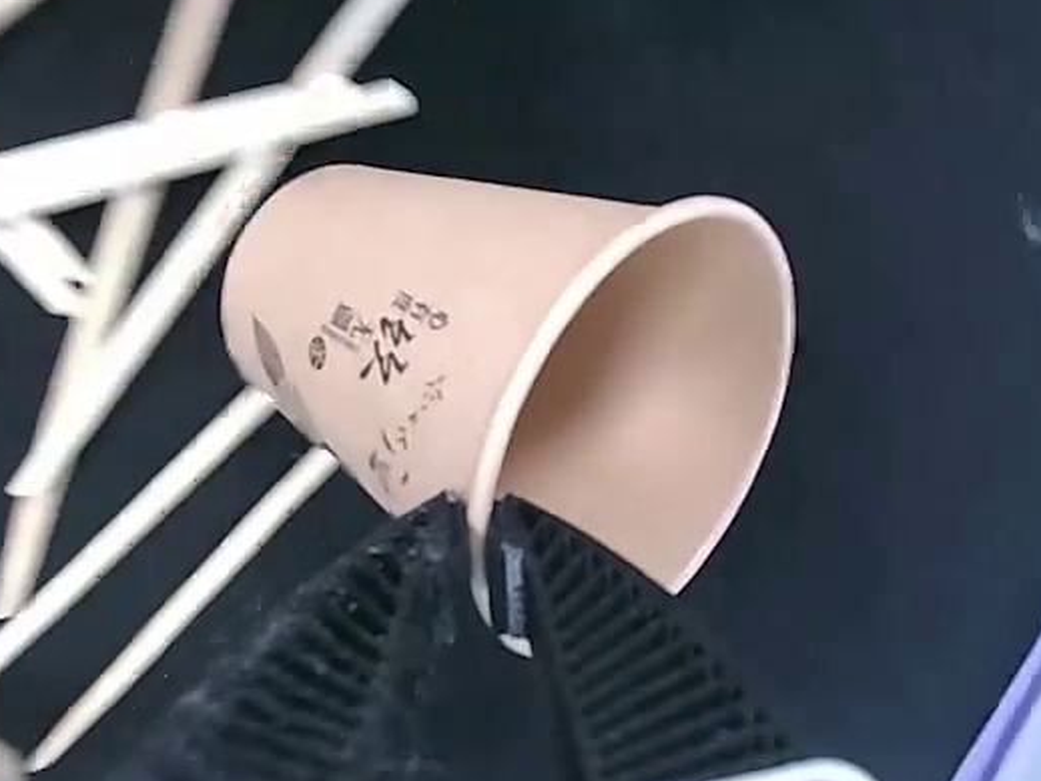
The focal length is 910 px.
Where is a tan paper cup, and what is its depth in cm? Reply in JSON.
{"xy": [650, 408], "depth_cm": 19.5}
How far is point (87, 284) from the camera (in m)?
0.209
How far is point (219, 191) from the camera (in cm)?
21.8
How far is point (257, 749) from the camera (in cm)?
8.8
